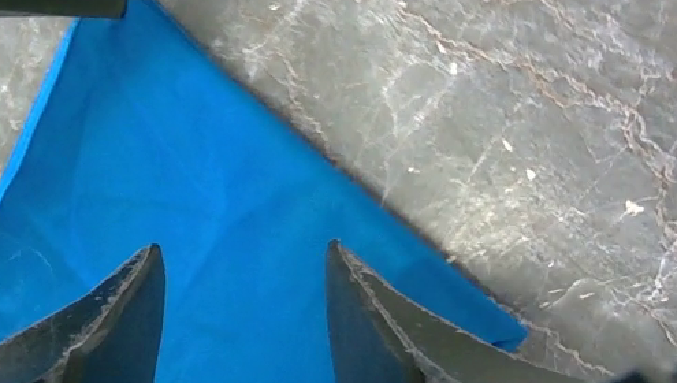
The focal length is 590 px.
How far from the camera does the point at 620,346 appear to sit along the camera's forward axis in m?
0.159

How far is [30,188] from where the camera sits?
28.4cm

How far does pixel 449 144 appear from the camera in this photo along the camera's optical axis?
0.616 feet

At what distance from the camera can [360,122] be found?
0.204 meters

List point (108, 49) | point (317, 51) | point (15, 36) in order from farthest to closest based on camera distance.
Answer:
point (15, 36), point (108, 49), point (317, 51)

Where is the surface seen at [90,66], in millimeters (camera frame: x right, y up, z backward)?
(-119, 60, -269)

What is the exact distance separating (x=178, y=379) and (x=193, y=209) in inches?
2.61

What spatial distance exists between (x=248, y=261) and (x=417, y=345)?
135mm

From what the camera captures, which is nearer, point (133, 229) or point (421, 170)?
point (421, 170)

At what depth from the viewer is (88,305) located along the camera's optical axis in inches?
3.84

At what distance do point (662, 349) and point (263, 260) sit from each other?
119 mm

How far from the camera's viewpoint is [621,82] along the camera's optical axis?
0.168 meters

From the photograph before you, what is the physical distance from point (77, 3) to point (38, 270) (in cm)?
12.8

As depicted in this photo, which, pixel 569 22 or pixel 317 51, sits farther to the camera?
pixel 317 51

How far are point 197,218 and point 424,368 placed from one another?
6.55 inches

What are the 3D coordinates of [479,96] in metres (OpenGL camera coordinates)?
(0.041, 0.029, -0.186)

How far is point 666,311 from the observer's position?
0.156 m

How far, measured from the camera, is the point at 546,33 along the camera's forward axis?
179mm

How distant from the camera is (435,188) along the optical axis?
0.617 feet

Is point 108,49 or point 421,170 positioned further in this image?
point 108,49

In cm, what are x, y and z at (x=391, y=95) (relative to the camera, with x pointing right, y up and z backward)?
(1.7, 3.2, -20.0)

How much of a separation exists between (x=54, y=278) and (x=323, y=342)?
0.481 feet

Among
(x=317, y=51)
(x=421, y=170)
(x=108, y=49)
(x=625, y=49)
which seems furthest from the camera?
(x=108, y=49)
